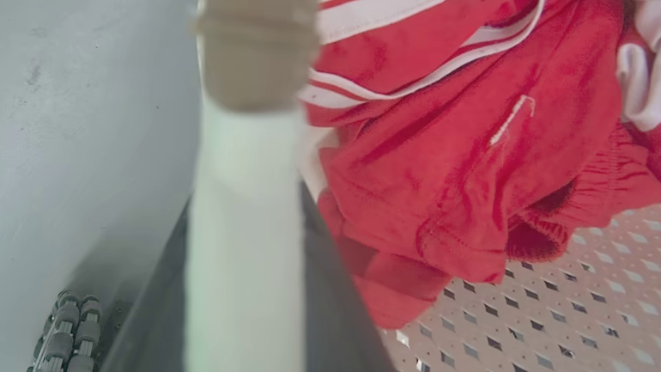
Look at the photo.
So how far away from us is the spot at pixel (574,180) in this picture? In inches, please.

10 inches.

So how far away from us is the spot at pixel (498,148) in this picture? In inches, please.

9 inches.

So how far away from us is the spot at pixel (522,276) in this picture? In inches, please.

11 inches.

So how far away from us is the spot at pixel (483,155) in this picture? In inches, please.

9 inches.

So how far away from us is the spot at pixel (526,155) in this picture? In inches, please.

10 inches.

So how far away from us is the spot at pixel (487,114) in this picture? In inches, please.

9 inches.

